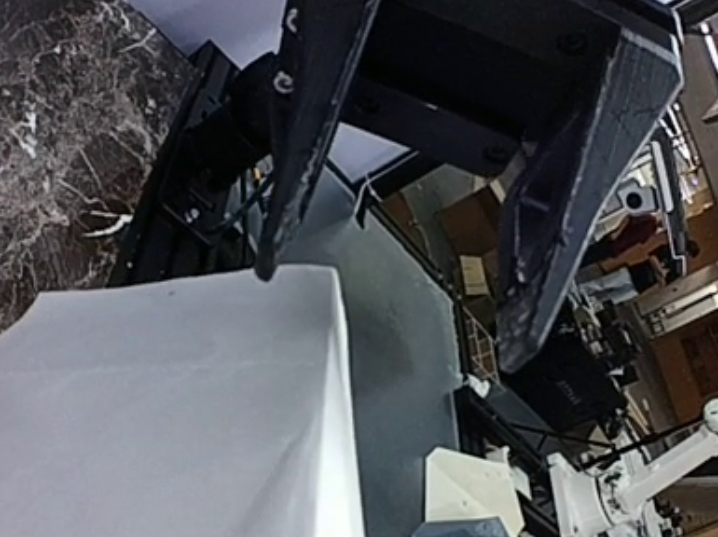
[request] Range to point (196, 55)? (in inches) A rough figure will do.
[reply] 28 inches
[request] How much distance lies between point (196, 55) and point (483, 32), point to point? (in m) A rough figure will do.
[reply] 0.63 metres
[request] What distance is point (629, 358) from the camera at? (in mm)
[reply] 3739 millimetres
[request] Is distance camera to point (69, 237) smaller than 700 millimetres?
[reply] Yep
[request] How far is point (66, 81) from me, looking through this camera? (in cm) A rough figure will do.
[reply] 47 centimetres
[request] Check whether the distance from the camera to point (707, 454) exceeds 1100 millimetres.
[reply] Nope
